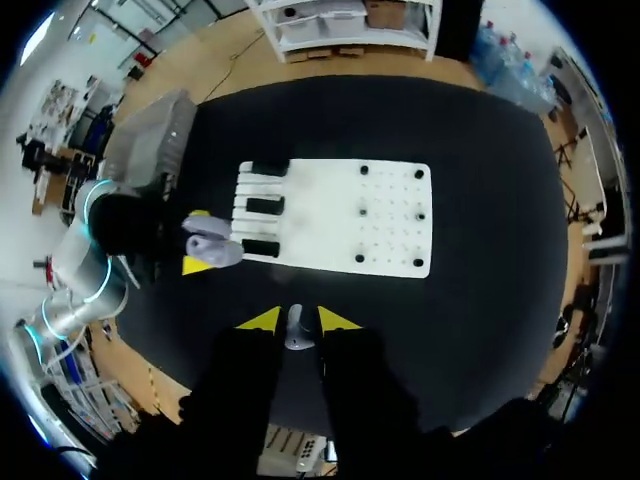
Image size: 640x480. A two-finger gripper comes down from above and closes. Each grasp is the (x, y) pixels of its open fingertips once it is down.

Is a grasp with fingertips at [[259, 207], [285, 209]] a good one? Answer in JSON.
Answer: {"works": false, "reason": "too_narrow"}

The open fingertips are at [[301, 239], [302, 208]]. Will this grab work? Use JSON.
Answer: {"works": false, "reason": "slips"}

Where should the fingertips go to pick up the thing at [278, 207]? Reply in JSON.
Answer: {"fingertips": [[269, 222], [272, 193]]}

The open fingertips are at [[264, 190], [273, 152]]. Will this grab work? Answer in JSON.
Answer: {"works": true}

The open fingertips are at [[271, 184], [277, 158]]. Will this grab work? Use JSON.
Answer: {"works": true}

